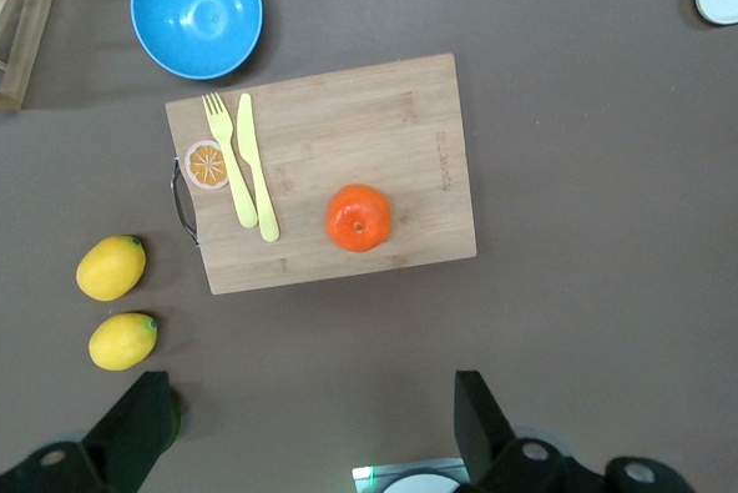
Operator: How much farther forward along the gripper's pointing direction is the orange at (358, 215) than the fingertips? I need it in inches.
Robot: 13.6 inches.
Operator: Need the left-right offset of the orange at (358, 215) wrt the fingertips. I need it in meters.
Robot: 0.024 meters to the right.
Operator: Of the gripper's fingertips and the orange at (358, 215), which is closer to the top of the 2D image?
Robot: The orange at (358, 215).
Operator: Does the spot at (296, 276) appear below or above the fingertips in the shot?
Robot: Above.
